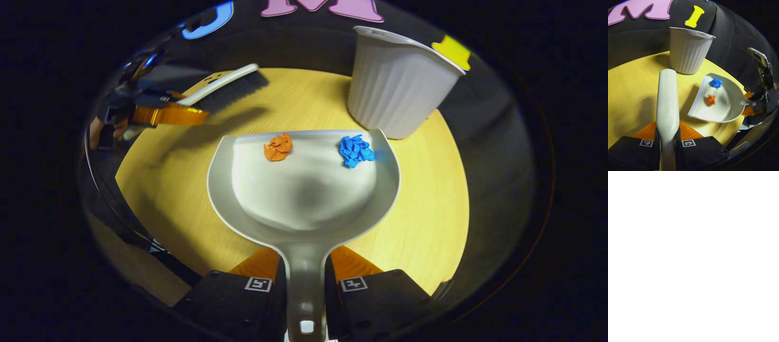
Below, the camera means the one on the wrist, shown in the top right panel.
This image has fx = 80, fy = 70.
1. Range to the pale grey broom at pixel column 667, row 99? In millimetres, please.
109 mm
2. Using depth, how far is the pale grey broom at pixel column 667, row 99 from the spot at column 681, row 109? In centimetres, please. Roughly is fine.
14 cm
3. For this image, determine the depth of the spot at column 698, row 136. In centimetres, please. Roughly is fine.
9 cm
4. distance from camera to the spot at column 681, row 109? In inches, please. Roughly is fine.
9 in
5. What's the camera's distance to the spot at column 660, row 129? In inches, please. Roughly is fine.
3 in
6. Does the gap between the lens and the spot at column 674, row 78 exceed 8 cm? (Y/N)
Y
